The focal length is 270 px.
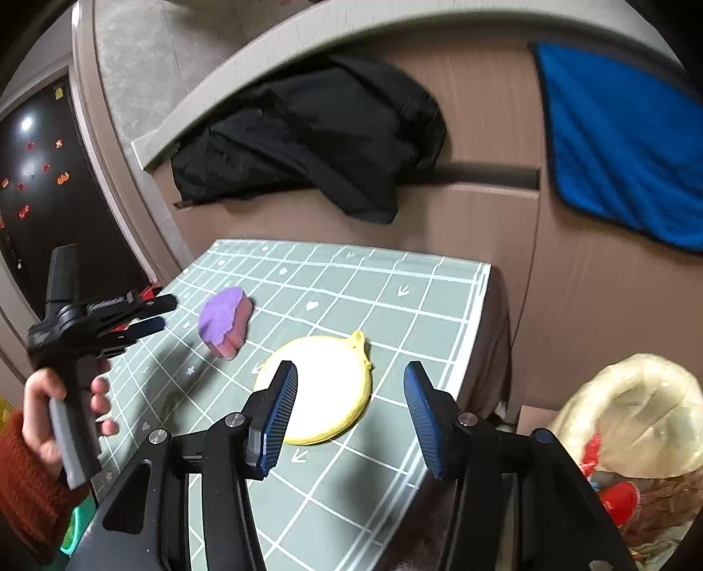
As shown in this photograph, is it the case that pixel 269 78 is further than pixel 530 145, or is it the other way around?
pixel 269 78

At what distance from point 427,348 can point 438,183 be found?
0.18m

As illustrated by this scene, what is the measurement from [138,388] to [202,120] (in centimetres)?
46.7

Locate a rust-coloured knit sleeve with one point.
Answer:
[26,483]

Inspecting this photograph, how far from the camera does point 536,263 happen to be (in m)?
0.26

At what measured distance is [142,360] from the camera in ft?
1.07

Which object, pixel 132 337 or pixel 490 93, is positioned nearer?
pixel 490 93

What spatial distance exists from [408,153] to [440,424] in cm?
24.2

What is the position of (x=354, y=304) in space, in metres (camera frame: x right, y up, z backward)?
(0.005, -0.007, -0.299)

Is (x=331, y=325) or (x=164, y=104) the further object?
(x=164, y=104)

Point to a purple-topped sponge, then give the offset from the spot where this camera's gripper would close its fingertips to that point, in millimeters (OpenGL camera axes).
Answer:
(224,320), offset (-148, 10, -164)

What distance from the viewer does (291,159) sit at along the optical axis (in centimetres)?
31.4

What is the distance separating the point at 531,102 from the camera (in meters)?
0.15

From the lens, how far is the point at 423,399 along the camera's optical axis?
0.09 metres

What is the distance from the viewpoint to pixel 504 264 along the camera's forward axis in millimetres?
282

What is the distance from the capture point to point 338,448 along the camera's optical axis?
0.18 meters

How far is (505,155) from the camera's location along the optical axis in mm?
205

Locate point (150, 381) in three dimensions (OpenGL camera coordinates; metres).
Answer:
(-0.276, -0.116, -0.286)

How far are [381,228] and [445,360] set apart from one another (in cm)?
20.2

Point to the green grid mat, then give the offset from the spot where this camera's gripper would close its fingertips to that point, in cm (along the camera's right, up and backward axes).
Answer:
(395, 307), offset (4.7, 2.7, -14.9)
